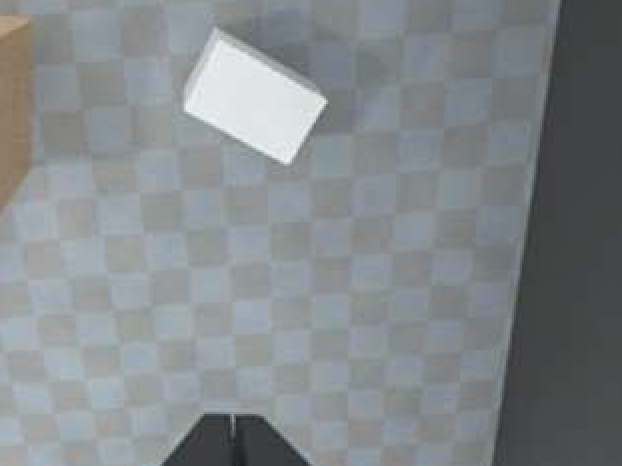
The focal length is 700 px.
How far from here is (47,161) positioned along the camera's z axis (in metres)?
0.368

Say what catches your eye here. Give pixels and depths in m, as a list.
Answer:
- block (253, 97): 0.327 m

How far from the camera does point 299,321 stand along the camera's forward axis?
0.429 m

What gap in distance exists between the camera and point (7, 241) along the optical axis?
38.0cm

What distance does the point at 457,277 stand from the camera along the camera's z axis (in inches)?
17.11

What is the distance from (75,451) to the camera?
1.442 ft

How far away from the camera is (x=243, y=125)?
330mm

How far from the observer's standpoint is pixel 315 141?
0.389m

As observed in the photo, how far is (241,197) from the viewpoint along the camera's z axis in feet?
1.291
